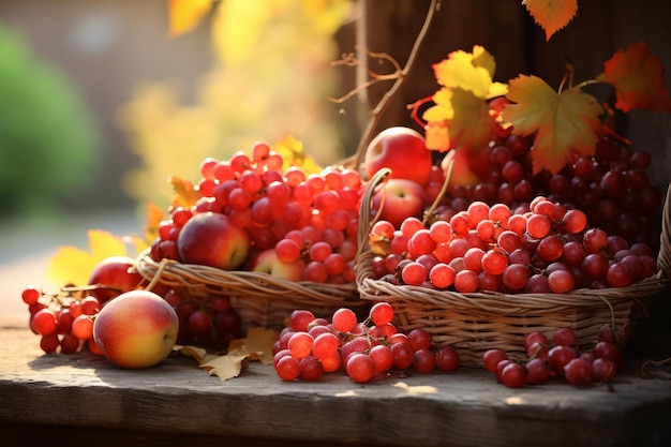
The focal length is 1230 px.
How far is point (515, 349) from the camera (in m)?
1.036
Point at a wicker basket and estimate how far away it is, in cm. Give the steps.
Location: (504, 310)
Opposite edges: (360, 295), (643, 310)
Size in the image = √((643 − 360)² + (310 − 295)²) = 283 px
Real size ≈ 23.9 cm
Depth = focal length × real size / size in the image = 1230 × 23.9 / 283 = 103.9 cm
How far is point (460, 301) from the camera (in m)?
1.028
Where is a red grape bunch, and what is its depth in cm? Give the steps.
Location: (508, 252)
Opposite edges: (371, 246), (652, 254)
Size in the image = √((652 − 371)² + (254 − 246)²) = 281 px
Real size ≈ 24.1 cm
Depth = focal length × real size / size in the image = 1230 × 24.1 / 281 = 105.5 cm
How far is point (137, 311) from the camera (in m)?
1.108
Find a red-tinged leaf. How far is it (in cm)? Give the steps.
Location: (553, 121)
Opposite edges: (510, 89), (593, 150)
Size in the image = √((593 − 510)² + (150 − 89)²) = 103 px
Real size ≈ 9.5 cm
Depth = focal length × real size / size in the image = 1230 × 9.5 / 103 = 113.4 cm
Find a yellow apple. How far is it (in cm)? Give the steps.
Location: (136, 329)
Opposite edges: (93, 339), (178, 321)
Size in the image = √((178 − 93)² + (339 − 321)²) = 87 px
Real size ≈ 7.8 cm
Depth = focal length × real size / size in the image = 1230 × 7.8 / 87 = 110.3 cm
